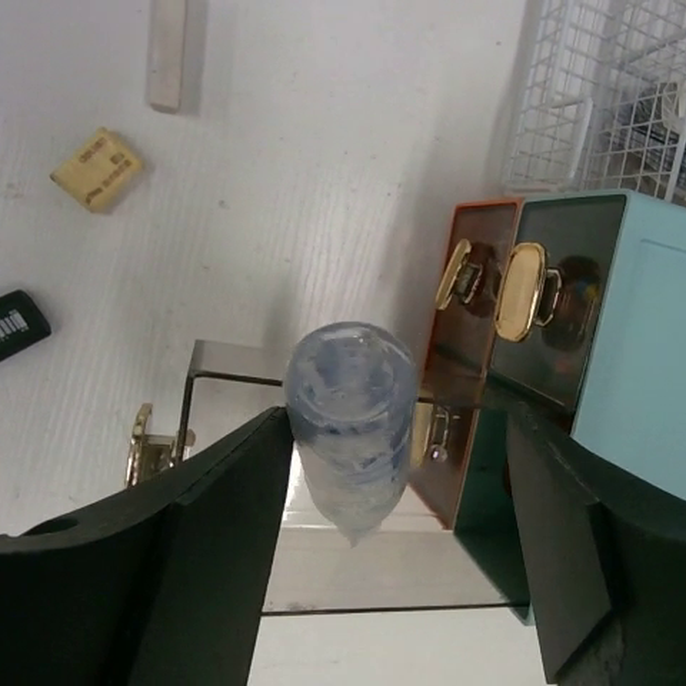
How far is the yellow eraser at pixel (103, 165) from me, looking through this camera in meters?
Approximately 0.248 m.
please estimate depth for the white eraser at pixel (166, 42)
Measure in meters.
Approximately 0.243 m.
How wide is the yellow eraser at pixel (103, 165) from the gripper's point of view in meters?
Approximately 0.032 m.
